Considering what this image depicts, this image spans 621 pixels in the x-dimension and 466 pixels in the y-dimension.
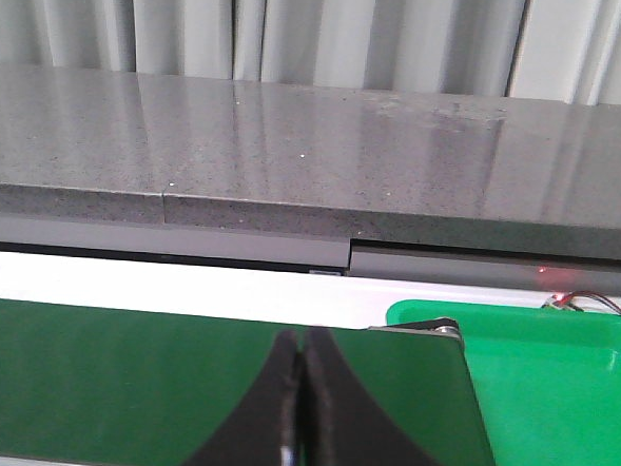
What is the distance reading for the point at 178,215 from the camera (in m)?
0.605

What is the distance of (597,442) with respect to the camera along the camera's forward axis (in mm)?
431

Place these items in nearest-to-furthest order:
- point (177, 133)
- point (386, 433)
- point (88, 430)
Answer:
point (386, 433) → point (88, 430) → point (177, 133)

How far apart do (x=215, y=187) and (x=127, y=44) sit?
0.658 m

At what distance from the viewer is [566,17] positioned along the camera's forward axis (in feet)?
3.360

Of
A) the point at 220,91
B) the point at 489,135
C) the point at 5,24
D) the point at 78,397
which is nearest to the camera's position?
the point at 78,397

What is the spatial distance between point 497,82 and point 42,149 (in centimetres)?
87.9

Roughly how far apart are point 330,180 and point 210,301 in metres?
0.215

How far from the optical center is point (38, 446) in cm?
32.1

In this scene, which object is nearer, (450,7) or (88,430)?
(88,430)

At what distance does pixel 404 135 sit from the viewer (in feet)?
2.768

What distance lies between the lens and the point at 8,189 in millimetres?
601

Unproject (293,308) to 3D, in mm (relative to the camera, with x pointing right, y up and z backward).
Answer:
(-19, -83, -571)

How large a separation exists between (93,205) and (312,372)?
22.70 inches

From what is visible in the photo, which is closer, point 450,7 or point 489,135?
point 489,135

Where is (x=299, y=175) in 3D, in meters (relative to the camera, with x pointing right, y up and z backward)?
(-0.014, 0.074, -0.668)

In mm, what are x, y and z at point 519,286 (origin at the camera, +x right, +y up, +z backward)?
(251, -64, -634)

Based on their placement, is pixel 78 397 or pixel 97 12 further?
pixel 97 12

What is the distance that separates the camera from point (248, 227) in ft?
2.000

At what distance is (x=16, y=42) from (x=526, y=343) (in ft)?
3.838

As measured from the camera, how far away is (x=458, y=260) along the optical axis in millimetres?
626

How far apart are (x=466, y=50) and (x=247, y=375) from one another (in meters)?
0.942

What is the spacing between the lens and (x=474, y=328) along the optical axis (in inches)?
21.11
